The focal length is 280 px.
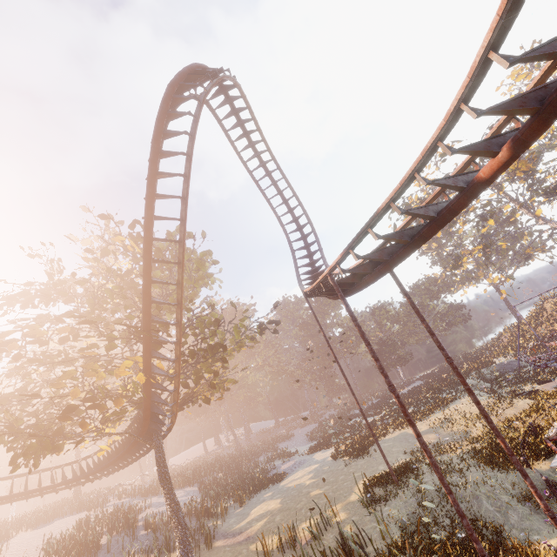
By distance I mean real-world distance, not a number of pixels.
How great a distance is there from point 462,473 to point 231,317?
63525mm

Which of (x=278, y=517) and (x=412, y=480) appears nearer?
(x=412, y=480)

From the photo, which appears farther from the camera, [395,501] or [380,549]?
[395,501]

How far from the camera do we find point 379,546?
397 inches

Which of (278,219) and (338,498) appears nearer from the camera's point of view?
(338,498)

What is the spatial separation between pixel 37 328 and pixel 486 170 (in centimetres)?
1668

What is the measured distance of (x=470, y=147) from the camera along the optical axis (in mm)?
5266

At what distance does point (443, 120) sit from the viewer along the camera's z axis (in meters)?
5.02

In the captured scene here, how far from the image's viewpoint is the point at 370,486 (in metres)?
14.1

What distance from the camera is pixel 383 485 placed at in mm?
14625

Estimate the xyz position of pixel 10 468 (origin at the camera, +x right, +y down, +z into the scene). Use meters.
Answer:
(-56.19, 39.80, 58.28)

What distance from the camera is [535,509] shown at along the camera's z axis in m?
9.98

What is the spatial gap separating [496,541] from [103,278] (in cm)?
2006

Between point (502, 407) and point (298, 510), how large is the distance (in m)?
15.6

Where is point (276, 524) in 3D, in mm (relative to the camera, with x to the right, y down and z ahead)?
(-126, 14222, 16109)

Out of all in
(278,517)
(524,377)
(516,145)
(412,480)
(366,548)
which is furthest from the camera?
(524,377)

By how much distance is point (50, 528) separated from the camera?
28.9m

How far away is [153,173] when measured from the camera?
11.3 meters

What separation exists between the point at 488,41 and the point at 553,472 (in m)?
14.6

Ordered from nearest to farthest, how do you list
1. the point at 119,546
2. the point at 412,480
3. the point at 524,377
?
1. the point at 412,480
2. the point at 119,546
3. the point at 524,377

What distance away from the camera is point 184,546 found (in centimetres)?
1380

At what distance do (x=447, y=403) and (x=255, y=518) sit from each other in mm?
18389

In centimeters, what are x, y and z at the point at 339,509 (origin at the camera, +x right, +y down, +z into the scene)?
(319, 1203, 1450)
